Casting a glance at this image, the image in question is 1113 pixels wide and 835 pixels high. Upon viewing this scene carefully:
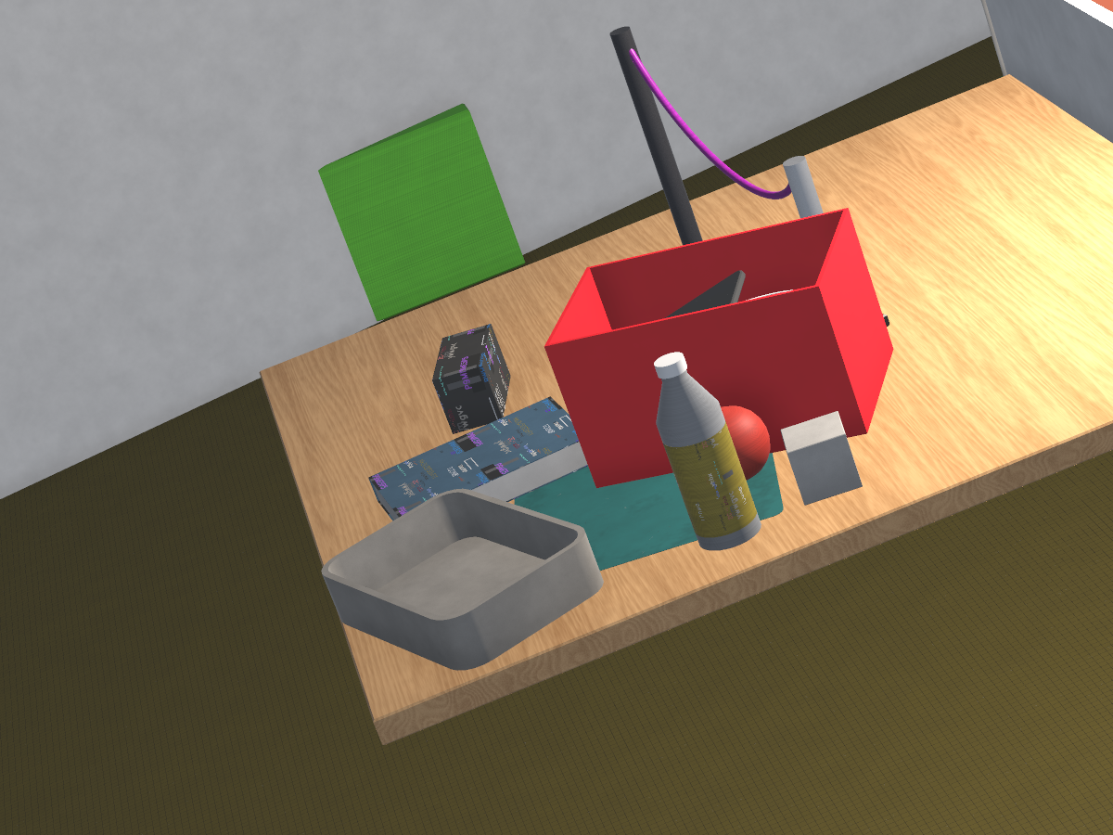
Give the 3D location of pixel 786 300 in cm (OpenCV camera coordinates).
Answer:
(23.2, -11.8, 308.2)

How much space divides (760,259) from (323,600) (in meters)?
2.19

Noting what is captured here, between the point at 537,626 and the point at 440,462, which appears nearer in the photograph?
the point at 537,626

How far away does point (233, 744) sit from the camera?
16.205 feet

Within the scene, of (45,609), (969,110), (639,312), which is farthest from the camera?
(45,609)

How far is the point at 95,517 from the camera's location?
605.5 centimetres

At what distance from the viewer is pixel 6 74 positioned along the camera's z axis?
611.1 centimetres

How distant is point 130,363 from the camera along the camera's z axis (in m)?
6.36

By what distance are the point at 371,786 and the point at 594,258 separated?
1.13m

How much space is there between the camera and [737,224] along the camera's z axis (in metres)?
3.82

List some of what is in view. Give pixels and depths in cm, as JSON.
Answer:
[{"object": "box", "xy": [471, 378], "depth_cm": 347.4}, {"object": "bin", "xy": [463, 578], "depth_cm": 313.5}]

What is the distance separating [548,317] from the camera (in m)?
3.74

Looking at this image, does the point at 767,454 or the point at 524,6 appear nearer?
the point at 767,454

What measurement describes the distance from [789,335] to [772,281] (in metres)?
0.20

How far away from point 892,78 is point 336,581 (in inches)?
155.77

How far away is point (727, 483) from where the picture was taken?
9.760ft

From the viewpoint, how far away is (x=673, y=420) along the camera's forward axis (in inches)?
116.19

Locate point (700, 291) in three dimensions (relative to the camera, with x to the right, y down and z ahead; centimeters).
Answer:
(15.6, -13.6, 332.0)
